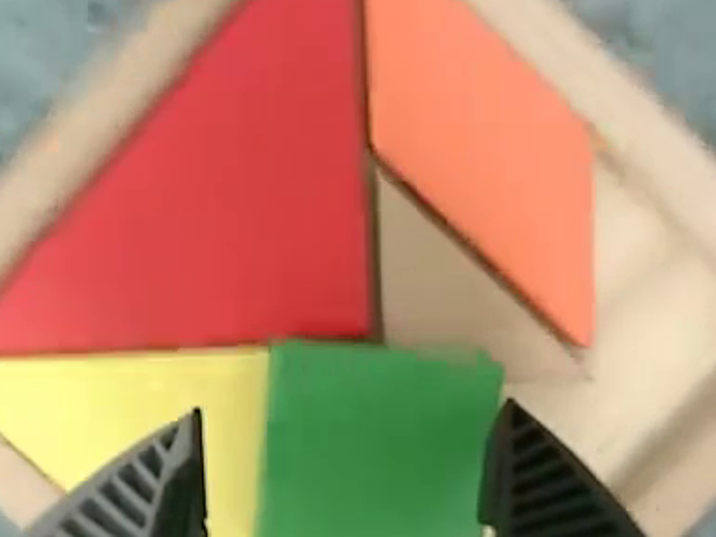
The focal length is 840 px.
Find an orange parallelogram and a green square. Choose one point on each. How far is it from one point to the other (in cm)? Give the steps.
Orange parallelogram: pixel (485, 145), depth ~ 13.5 cm
Green square: pixel (371, 463), depth ~ 13.0 cm
Offset across the image ~ 5.3 cm
Depth offset = 13.5 - 13.0 = 0.5 cm
Total distance = sqrt(offset across the image**2 + depth offset**2) = sqrt(5.3**2 + 0.5**2) = 5.3 cm
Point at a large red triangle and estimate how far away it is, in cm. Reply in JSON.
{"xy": [204, 201], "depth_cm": 13.8}
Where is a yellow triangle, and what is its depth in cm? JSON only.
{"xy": [109, 406], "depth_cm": 14.2}
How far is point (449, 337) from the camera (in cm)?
14.1
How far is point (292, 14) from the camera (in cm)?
13.4
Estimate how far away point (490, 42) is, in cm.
13.3
